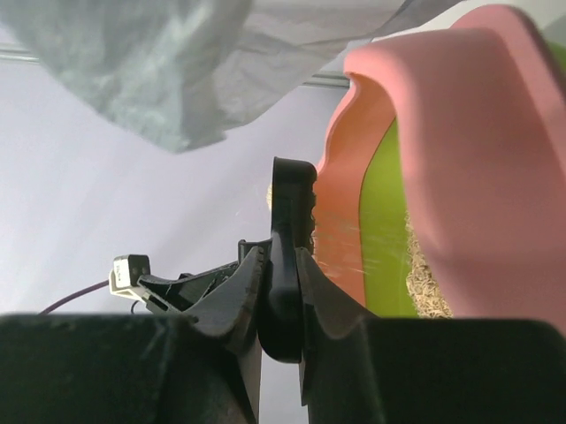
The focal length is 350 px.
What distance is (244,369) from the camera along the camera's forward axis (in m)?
0.06

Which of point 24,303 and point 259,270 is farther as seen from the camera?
point 24,303

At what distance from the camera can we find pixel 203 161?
0.78 meters

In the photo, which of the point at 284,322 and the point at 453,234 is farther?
the point at 453,234

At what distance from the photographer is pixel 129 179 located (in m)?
0.76

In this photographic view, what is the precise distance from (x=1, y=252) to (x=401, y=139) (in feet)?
2.79

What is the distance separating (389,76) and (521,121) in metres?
0.07

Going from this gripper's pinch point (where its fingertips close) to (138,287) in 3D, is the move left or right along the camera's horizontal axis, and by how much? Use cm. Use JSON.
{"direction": "left", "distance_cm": 16.8}

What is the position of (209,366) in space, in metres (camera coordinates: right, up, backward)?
(-0.011, -0.022, -0.049)

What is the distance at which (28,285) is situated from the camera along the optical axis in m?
0.71

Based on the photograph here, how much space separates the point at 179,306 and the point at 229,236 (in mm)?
408

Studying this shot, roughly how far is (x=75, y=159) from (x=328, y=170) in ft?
2.09

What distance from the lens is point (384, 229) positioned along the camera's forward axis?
0.41 m

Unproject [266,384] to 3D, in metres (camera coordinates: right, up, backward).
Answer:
(-0.039, -0.374, -0.752)

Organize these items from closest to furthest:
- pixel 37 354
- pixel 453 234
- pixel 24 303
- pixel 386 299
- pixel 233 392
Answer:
pixel 37 354
pixel 233 392
pixel 453 234
pixel 386 299
pixel 24 303

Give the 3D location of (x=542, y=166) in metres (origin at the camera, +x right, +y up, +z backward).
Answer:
(0.113, 0.021, -0.149)

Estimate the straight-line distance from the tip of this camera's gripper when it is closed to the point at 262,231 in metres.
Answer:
0.64

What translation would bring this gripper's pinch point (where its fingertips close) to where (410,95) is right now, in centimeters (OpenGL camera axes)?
(6.5, 7.7, -2.2)

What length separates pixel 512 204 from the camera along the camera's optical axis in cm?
14.2

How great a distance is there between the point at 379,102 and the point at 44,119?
0.77 m

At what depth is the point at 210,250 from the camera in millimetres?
766

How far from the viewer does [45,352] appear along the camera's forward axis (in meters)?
0.03

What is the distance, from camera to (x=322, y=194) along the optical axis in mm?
382

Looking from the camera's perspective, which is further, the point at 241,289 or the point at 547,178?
the point at 547,178

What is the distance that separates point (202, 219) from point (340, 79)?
463 millimetres

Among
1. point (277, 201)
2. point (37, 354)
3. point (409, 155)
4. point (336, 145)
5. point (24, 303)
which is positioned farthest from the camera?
point (24, 303)

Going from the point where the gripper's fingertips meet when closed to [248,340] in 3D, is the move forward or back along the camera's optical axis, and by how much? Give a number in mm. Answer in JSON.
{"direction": "back", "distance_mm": 78}
